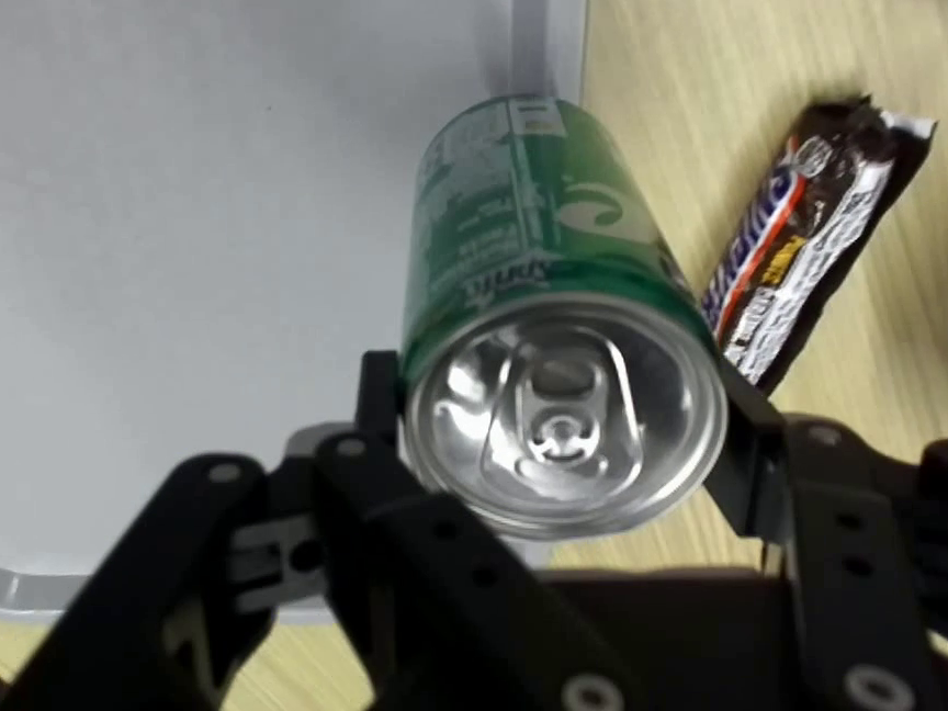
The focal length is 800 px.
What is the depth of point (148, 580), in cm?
9.3
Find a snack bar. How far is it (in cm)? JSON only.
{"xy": [802, 240], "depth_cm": 25.3}
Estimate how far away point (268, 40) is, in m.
0.247
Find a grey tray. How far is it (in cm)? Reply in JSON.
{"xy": [100, 205], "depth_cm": 28.3}
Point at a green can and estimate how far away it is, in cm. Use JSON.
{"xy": [529, 205], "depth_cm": 15.5}
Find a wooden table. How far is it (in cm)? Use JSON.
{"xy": [900, 361], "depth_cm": 30.8}
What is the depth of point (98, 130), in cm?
26.7
